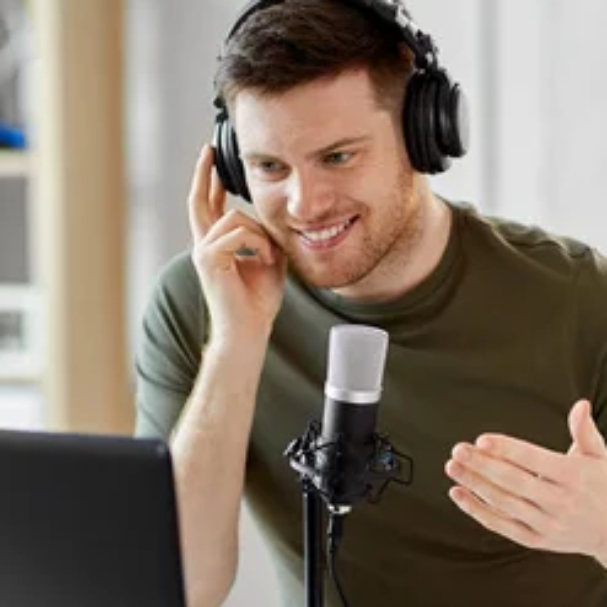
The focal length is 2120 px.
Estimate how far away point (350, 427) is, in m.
1.81
